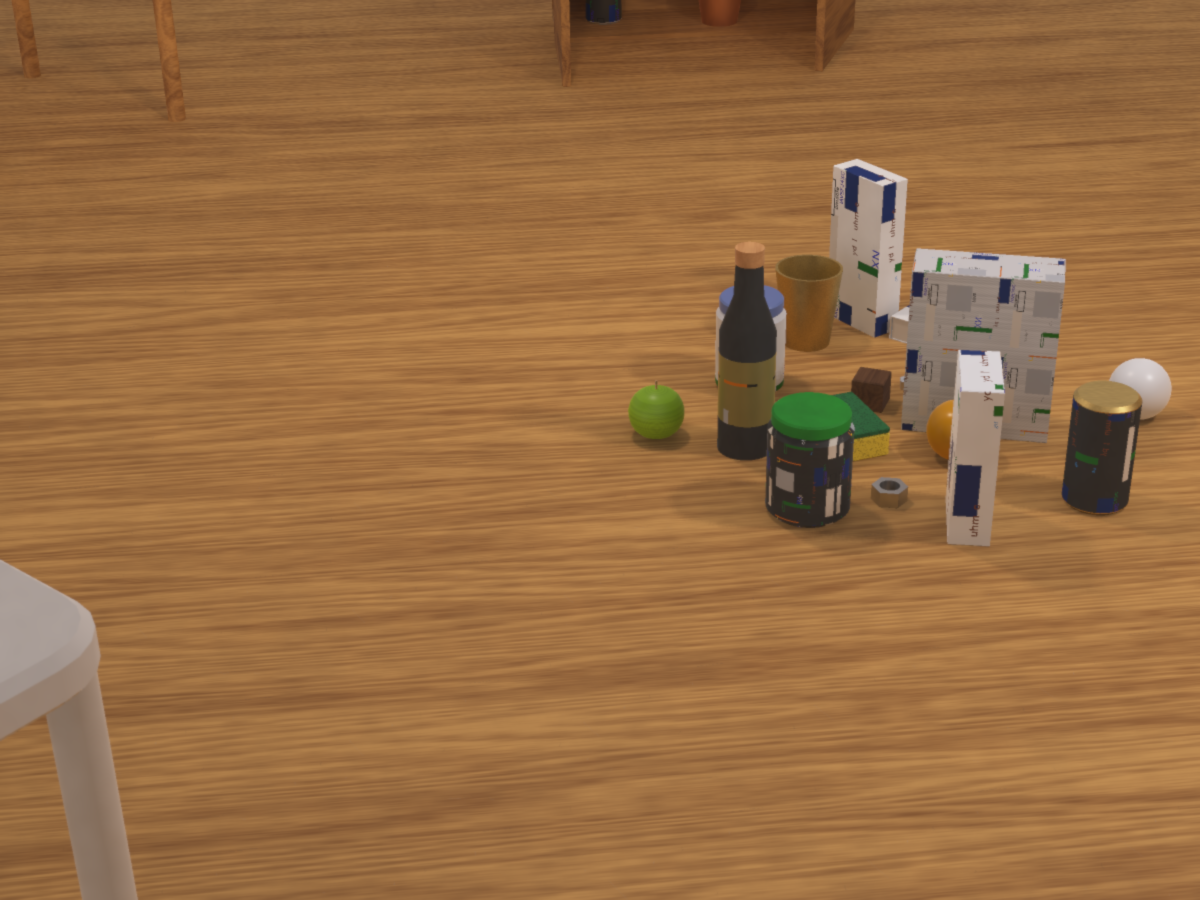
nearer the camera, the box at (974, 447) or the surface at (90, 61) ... box at (974, 447)
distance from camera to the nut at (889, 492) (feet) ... 6.2
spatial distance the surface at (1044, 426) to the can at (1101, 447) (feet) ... 0.5
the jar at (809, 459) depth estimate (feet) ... 6.0
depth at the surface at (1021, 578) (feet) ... 5.8
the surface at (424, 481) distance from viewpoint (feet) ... 6.4
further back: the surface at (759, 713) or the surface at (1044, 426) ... surface at (1044, 426)
